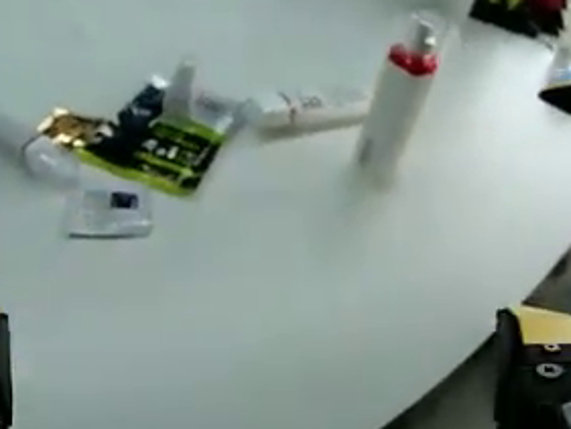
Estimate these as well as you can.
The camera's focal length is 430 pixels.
<question>From the camera, how far is the surface at 86,397?
[A] 32.1 in
[B] 62.5 in
[C] 16.5 in
[D] 8.5 in</question>
<answer>D</answer>
<question>From the camera, how far is the surface at 289,57?
[A] 12.1 in
[B] 6.4 in
[C] 22.6 in</question>
<answer>C</answer>
<question>From the camera, how far is the surface at 161,279?
[A] 11.3 in
[B] 19.0 in
[C] 6.8 in
[D] 4.0 in</question>
<answer>A</answer>
<question>From the camera, how far is the surface at 299,314?
[A] 23.8 in
[B] 11.5 in</question>
<answer>B</answer>
<question>From the camera, how far is the surface at 72,409?
[A] 16.9 in
[B] 11.8 in
[C] 24.4 in
[D] 8.2 in</question>
<answer>D</answer>
<question>From the camera, how far is the surface at 265,387?
[A] 2.3 in
[B] 9.8 in
[C] 6.0 in
[D] 3.7 in</question>
<answer>B</answer>
<question>need distance the surface at 289,57 to the surface at 265,387
[A] 8.4 in
[B] 3.9 in
[C] 18.1 in</question>
<answer>C</answer>
